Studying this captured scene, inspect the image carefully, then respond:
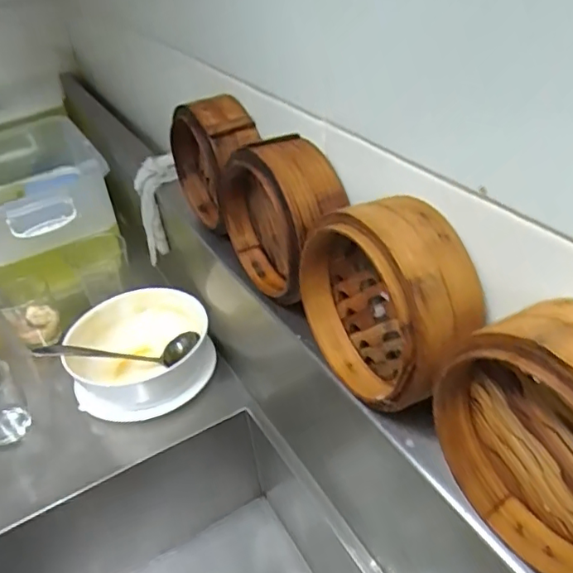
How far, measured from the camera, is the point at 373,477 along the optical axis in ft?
2.611

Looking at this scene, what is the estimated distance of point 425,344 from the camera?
330 mm

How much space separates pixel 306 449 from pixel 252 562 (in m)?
0.169

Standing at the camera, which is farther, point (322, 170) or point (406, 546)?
point (406, 546)

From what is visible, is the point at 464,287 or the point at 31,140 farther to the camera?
the point at 31,140

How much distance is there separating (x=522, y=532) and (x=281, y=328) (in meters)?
0.443

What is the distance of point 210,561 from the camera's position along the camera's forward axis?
74.5cm

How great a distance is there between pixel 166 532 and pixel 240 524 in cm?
10.8

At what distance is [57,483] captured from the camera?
2.147 feet

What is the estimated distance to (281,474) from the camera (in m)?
0.823

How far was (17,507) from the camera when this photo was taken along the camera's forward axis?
2.051 feet

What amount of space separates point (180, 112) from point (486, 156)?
746 mm

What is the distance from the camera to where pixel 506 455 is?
1.095 ft

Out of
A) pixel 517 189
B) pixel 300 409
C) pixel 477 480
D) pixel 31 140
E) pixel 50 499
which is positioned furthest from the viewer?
pixel 31 140

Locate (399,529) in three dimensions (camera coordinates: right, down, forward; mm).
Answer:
(167, 360, 796)

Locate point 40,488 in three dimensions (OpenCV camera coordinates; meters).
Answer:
(-0.299, 0.244, 0.652)

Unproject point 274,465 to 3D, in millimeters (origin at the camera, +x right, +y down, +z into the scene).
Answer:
(-18, 269, 807)

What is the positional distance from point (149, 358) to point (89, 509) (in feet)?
0.677

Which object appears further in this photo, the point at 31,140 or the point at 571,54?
the point at 31,140

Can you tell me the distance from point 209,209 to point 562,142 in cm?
77.8

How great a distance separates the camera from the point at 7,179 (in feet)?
4.428

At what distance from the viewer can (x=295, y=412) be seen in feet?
2.498

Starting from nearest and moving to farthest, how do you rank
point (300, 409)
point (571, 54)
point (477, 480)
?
1. point (477, 480)
2. point (300, 409)
3. point (571, 54)
